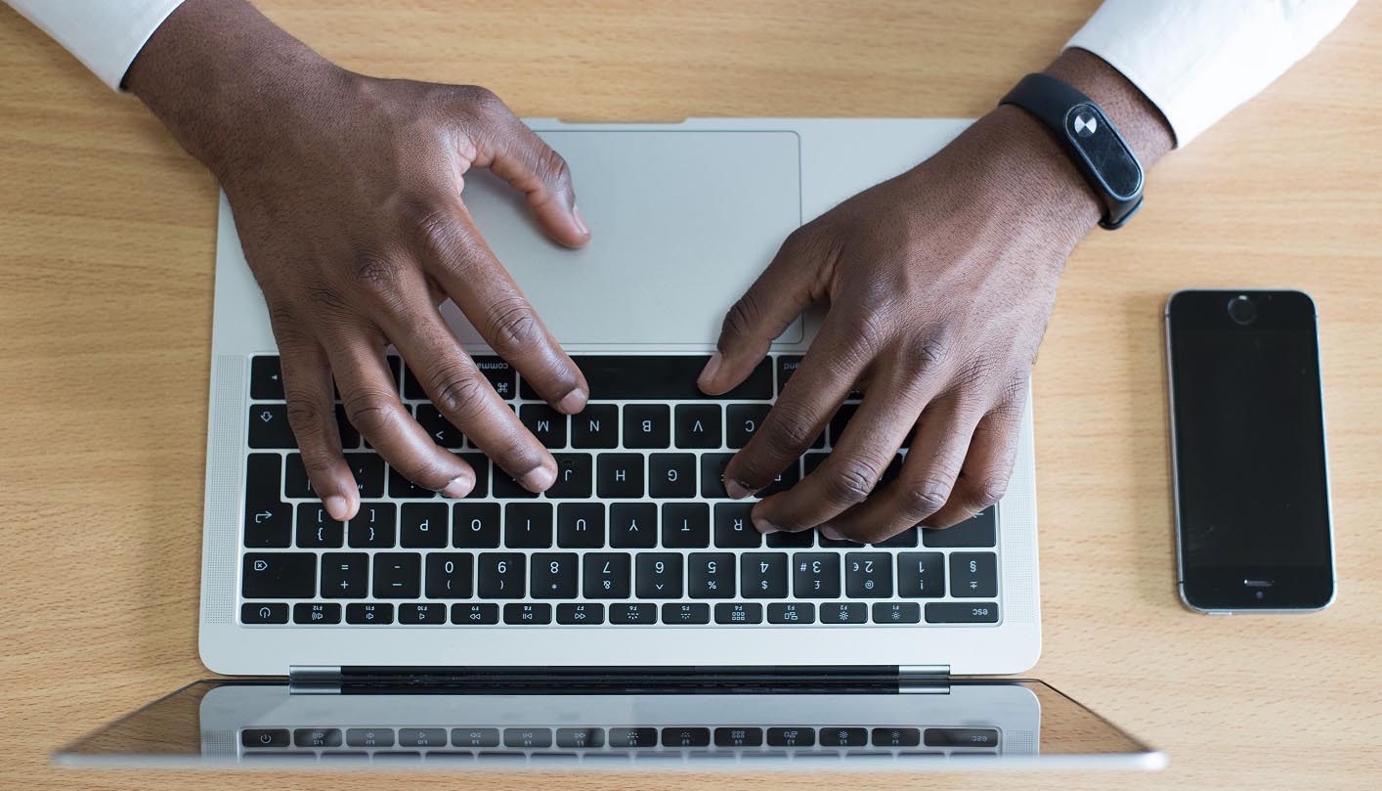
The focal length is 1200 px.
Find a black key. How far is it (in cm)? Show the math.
Location: (266, 504)
Opposite edges: (259, 454), (271, 547)
Size in pixels = sqrt((271 - 259)^2 + (547 - 454)^2) = 94 px
Physical size ≈ 3.5 cm
Depth = focal length * physical size / size in pixels = 1200 * 3.5 / 94 = 44.7 cm
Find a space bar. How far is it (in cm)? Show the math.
Location: (658, 376)
Opposite edges: (526, 382), (771, 382)
Size in pixels = 771 - 526 = 245 px
Physical size ≈ 9.2 cm
Depth = focal length * physical size / size in pixels = 1200 * 9.2 / 245 = 45.1 cm
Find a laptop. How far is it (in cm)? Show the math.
Location: (615, 526)
Opposite edges: (209, 559), (1030, 484)
Size in pixels = sqrt((1030 - 209)^2 + (559 - 484)^2) = 824 px
Physical size ≈ 30.3 cm
Depth = focal length * physical size / size in pixels = 1200 * 30.3 / 824 = 44.1 cm
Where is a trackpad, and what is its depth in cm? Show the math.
Location: (648, 234)
Opposite edges: (444, 309), (800, 193)
Size in pixels = sqrt((800 - 444)^2 + (309 - 193)^2) = 374 px
Physical size ≈ 14.4 cm
Depth = focal length * physical size / size in pixels = 1200 * 14.4 / 374 = 46.2 cm
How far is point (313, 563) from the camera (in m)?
0.441
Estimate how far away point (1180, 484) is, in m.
0.455
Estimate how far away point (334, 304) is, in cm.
43.4
